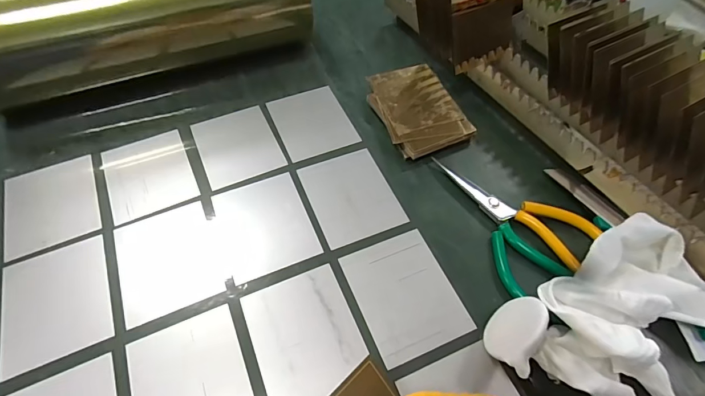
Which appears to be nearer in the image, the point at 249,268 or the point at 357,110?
the point at 249,268

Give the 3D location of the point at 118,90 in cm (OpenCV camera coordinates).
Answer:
(-27.6, -12.6, 45.4)

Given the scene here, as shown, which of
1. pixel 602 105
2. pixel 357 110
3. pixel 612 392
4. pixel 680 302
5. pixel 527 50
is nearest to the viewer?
pixel 612 392

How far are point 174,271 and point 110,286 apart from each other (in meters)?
0.051

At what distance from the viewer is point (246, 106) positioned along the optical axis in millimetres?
448

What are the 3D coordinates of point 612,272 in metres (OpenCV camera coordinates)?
(0.215, 0.062, 0.318)

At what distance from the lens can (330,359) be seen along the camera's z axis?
29.5 centimetres

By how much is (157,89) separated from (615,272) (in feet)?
1.673

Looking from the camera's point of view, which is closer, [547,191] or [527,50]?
[547,191]

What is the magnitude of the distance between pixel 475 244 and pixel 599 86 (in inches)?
7.15

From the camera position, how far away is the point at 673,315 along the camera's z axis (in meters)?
0.300

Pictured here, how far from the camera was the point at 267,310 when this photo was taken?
12.40 inches

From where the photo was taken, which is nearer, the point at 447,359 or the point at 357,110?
the point at 447,359

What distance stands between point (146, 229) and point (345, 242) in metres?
0.184

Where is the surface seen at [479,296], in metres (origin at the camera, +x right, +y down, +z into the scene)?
(0.107, 0.083, 0.324)

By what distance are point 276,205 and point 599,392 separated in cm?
29.3

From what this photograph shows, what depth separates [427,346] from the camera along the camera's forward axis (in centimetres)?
30.2

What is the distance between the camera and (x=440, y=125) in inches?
16.30

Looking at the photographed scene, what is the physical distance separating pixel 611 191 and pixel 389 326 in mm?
237

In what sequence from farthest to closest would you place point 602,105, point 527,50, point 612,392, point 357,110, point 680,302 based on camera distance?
point 527,50
point 357,110
point 602,105
point 680,302
point 612,392

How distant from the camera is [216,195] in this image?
376mm

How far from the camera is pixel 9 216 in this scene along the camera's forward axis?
356 mm

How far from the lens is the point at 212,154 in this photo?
0.405 meters
